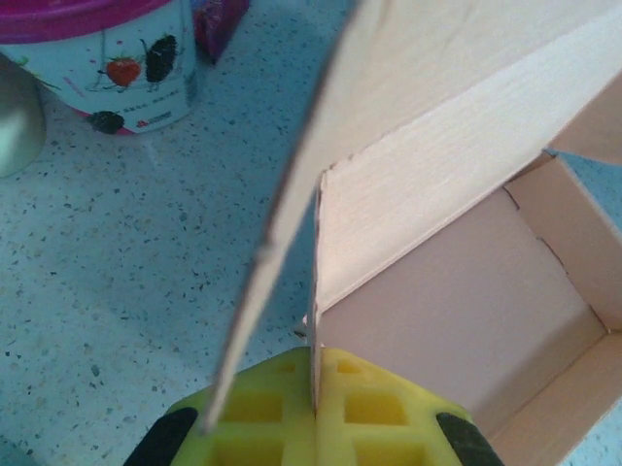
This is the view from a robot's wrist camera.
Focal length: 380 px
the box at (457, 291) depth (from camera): 20.2 cm.
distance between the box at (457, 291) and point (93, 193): 20.3 cm.
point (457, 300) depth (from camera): 20.1 cm.
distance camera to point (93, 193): 20.2 cm.
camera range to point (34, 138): 20.0 cm.
